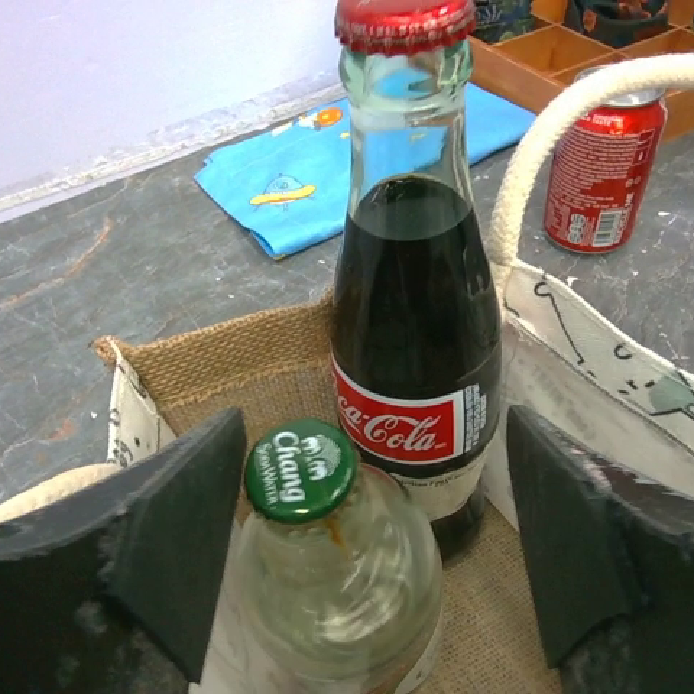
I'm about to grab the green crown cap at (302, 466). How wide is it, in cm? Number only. 2.8
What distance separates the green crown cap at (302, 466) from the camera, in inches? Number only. 5.5
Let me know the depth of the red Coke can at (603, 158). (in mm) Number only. 349
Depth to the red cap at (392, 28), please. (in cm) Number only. 10.4
